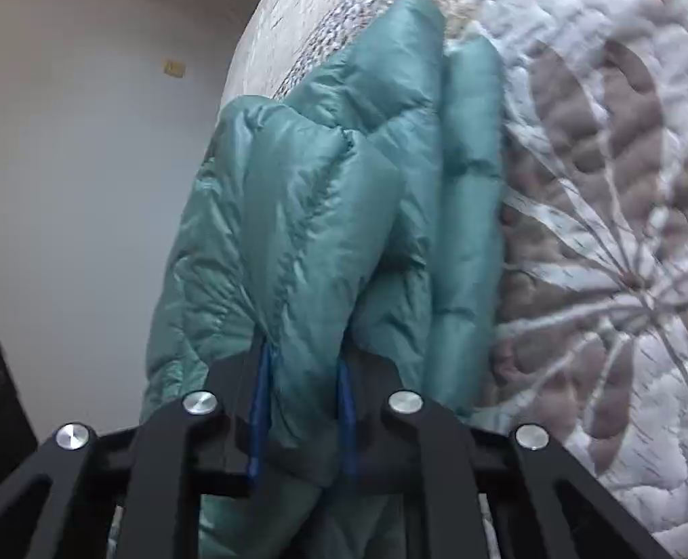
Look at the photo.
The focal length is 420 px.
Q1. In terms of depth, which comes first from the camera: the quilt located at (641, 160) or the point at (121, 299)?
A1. The quilt located at (641, 160).

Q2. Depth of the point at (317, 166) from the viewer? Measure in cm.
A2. Approximately 11.5 cm.

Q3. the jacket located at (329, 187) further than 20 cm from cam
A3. No.

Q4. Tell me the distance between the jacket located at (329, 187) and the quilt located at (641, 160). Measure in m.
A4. Approximately 0.110 m.

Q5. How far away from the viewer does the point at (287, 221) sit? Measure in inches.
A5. Approximately 4.5 in.

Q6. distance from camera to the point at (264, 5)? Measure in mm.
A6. Approximately 870 mm.

